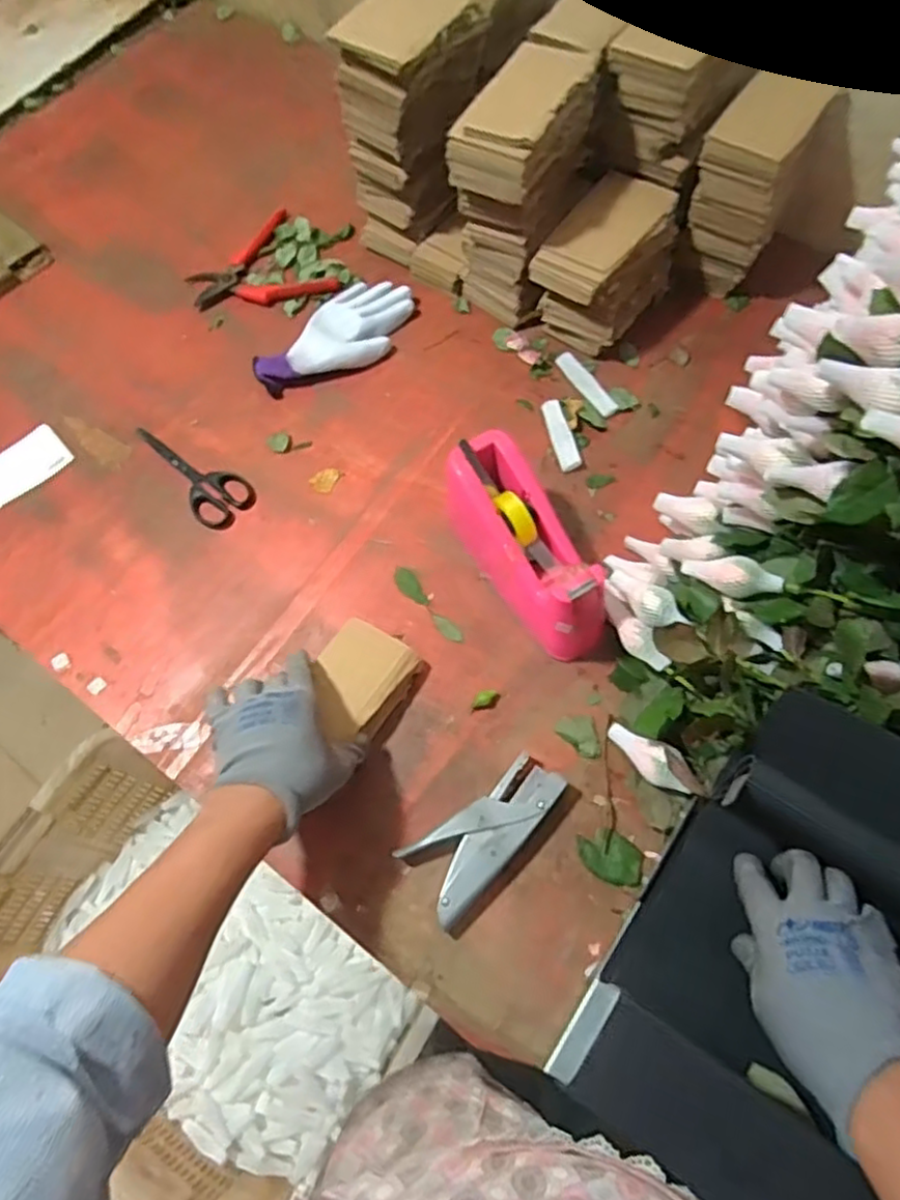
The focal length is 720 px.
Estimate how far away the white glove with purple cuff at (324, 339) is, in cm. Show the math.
Opposite edges: (259, 382), (413, 295)
Actual size ≈ 20.5 cm
Size in pixels = √((413 − 259)² + (382 − 295)²) = 177 px
Distance from the camera = focal length × actual size ÷ size in pixels = 720 × 20.5 ÷ 177 = 83.4 cm
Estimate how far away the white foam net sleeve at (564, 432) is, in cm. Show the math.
Opposite edges: (548, 400), (573, 471)
Actual size ≈ 8.2 cm
Size in pixels = √((573 − 548)² + (471 − 400)²) = 75 px
Distance from the camera = focal length × actual size ÷ size in pixels = 720 × 8.2 ÷ 75 = 78.7 cm
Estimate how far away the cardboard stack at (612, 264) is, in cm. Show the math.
Opposite edges: (673, 191), (550, 335)
Actual size ≈ 21.1 cm
Size in pixels = √((673 − 550)² + (335 − 191)²) = 189 px
Distance from the camera = focal length × actual size ÷ size in pixels = 720 × 21.1 ÷ 189 = 80.4 cm
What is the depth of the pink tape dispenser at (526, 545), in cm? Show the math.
Opposite edges: (454, 447), (596, 648)
Actual size ≈ 22.9 cm
Size in pixels = √((596 − 454)² + (648 − 447)²) = 246 px
Distance from the camera = focal length × actual size ÷ size in pixels = 720 × 22.9 ÷ 246 = 67.0 cm
